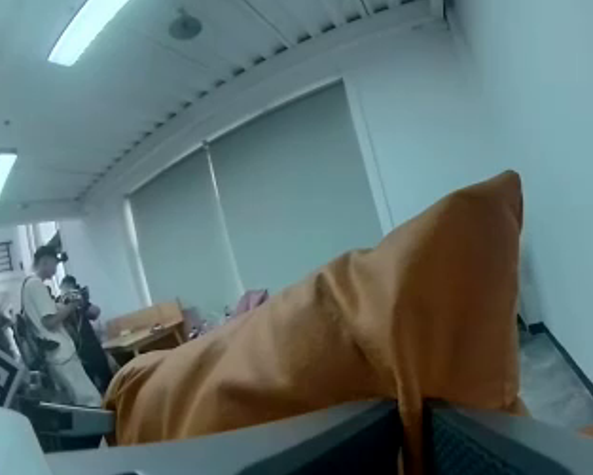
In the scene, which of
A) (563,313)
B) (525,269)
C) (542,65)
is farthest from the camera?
(525,269)

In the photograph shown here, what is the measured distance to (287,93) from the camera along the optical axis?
276.7 cm

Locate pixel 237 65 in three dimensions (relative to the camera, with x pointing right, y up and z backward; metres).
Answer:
(-0.646, 1.608, -2.699)

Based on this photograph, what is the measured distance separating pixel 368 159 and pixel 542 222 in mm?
1489

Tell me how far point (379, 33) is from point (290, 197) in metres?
1.70

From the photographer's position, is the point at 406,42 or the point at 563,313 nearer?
the point at 563,313

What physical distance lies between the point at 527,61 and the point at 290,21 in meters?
1.96

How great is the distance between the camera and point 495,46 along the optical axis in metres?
1.17

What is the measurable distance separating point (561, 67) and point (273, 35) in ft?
7.65

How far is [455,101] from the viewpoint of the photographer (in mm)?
1895

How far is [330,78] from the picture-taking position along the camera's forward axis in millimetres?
2523

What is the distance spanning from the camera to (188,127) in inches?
129.93

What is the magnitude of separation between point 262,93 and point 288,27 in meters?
0.74

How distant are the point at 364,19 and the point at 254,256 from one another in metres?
2.50

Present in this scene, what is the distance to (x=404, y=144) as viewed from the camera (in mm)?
2149

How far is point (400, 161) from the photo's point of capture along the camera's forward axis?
2.17 meters

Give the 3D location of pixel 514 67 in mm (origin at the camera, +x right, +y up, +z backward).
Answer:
(961, 885, -1011)

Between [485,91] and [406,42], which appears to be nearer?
[485,91]

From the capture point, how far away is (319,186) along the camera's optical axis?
2.76 metres

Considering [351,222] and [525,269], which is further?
[351,222]

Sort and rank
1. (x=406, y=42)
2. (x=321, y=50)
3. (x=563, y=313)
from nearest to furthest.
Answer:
(x=563, y=313) < (x=406, y=42) < (x=321, y=50)

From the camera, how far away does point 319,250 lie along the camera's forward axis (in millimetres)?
2813

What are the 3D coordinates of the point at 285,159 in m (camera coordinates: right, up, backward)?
(-0.131, 0.762, -2.934)
